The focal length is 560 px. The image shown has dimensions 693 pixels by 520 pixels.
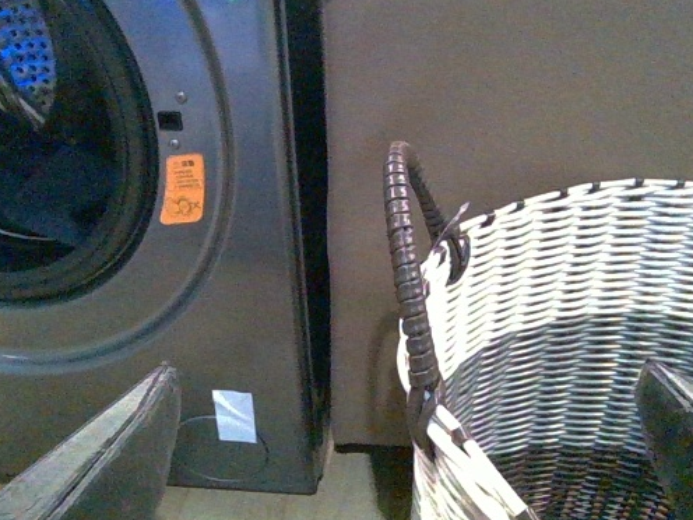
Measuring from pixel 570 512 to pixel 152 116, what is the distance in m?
0.56

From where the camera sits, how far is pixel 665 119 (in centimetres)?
40.9

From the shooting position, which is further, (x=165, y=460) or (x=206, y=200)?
(x=206, y=200)

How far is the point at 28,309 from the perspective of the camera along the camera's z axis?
0.54 m

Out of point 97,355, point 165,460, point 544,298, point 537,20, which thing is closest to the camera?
point 165,460

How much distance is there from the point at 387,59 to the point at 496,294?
0.19m

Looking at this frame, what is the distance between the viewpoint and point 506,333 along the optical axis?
1.485 ft

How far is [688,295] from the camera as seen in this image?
1.554 feet

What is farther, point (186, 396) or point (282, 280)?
point (186, 396)

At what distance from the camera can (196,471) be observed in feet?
2.12

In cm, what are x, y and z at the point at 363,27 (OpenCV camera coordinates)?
(1.2, -16.6, 39.3)

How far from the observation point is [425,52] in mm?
397

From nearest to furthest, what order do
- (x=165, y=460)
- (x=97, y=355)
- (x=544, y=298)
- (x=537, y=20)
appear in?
1. (x=165, y=460)
2. (x=537, y=20)
3. (x=544, y=298)
4. (x=97, y=355)

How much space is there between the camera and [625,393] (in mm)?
518

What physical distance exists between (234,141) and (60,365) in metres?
0.32

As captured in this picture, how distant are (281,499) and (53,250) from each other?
0.38m

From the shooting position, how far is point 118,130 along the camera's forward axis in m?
0.44

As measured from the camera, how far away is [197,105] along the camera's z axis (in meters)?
0.41

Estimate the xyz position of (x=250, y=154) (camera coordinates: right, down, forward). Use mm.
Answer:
(-74, -82, 429)

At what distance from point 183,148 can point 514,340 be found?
31.1 cm

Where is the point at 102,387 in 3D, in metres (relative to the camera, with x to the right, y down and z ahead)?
(-0.255, 0.134, 0.582)

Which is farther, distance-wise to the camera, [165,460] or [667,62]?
[667,62]
